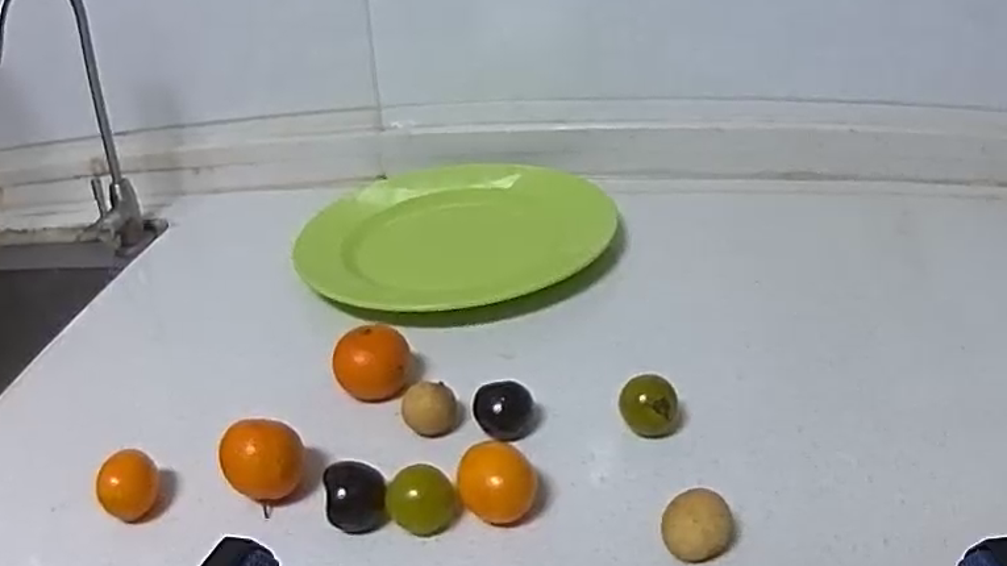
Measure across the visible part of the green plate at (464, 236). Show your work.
Actual size: about 21.6 cm
Edge pixels: (293, 265), (617, 211)
Size in the image = sqrt((617 - 293)^2 + (265 - 211)^2) = 328 px
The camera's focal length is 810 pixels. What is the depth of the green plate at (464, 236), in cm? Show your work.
Depth = focal length * actual size / size in the image = 810 * 21.6 / 328 = 53.3 cm
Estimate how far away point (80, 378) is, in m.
0.416
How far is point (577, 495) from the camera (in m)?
0.339
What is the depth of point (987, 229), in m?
0.559
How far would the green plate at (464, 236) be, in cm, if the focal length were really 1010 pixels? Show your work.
Depth = focal length * actual size / size in the image = 1010 * 21.6 / 328 = 66.5 cm
